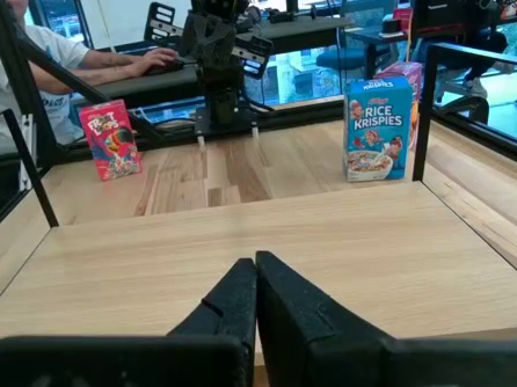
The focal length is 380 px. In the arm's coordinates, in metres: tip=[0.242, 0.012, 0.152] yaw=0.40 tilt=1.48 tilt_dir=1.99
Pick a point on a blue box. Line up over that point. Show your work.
Blue box: at (378, 102)
Going straight down, the gripper lands: below the image
Offset right in the image ~ 0.174 m
Offset up in the image ~ 0.371 m
Image right, in the arm's axes = (cos(yaw), sin(yaw)) = (cos(0.40), sin(0.40)) = (0.921, 0.389)
Image up, in the arm's axes = (-sin(yaw), cos(yaw)) = (-0.389, 0.921)
Move = offset right * image right + offset up * image up = 0.174 * (0.921, 0.389) + 0.371 * (-0.389, 0.921) = (0.016, 0.409) m
Goal = tip + move = (0.242, 0.012) + (0.016, 0.409) = (0.258, 0.421) m
Distance to move = sqrt(0.016**2 + 0.409**2) = 0.409 m
Lined up before the move (within 0.02 m)? 0.409 >= 0.02, so no
